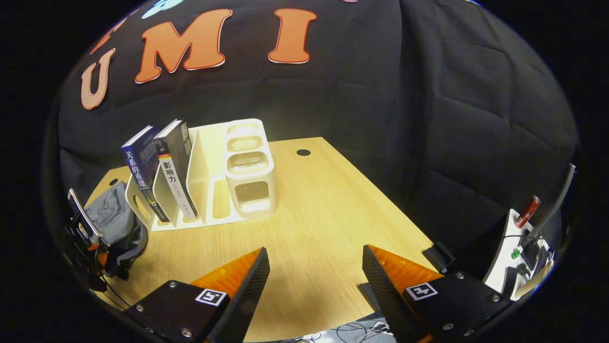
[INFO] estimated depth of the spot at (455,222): 0.610 m
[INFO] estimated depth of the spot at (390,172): 0.962 m
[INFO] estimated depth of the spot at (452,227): 0.623 m
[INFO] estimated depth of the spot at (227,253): 0.318 m
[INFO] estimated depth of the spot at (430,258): 0.290 m
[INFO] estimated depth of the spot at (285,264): 0.310 m
